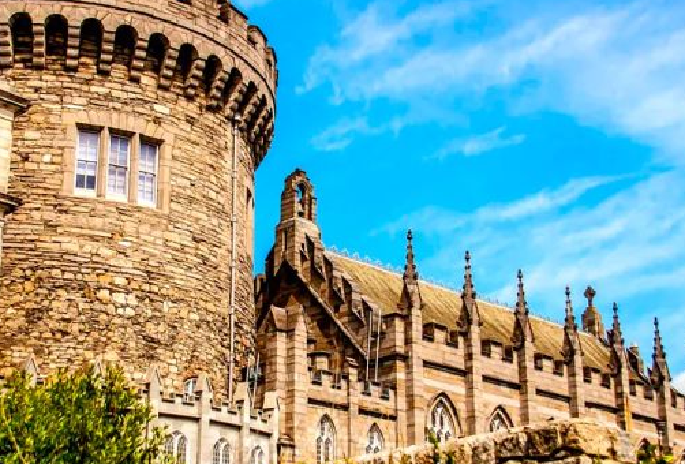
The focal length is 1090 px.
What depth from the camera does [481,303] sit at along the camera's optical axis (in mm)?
52958

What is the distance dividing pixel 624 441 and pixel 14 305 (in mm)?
19863

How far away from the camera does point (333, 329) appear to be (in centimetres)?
3891

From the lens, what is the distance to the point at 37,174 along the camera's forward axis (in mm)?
27040

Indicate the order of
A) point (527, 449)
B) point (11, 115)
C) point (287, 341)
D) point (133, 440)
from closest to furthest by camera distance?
point (527, 449)
point (133, 440)
point (11, 115)
point (287, 341)

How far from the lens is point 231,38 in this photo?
99.7ft

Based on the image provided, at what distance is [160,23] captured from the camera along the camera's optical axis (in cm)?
2858

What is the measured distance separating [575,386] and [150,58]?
2403 cm

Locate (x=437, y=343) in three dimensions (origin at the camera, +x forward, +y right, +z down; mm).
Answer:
(38324, 3326, 3904)

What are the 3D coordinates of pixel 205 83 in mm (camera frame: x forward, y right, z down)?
(29790, -3758, -4056)

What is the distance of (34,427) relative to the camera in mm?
13737

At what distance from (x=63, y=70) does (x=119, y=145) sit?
2379mm

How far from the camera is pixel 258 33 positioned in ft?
105

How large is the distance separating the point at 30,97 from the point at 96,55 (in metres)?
2.02

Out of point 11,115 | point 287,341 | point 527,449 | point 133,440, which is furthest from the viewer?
point 287,341

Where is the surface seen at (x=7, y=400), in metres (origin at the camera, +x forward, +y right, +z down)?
(15.10, -4.67, 2.35)

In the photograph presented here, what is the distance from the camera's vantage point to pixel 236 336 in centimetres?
2992

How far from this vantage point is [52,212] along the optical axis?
26.7 metres

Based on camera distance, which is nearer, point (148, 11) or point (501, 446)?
point (501, 446)

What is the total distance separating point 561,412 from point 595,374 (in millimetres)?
3528

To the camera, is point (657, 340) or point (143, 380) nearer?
point (143, 380)

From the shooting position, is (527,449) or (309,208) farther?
(309,208)

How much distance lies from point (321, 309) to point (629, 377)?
62.8 ft
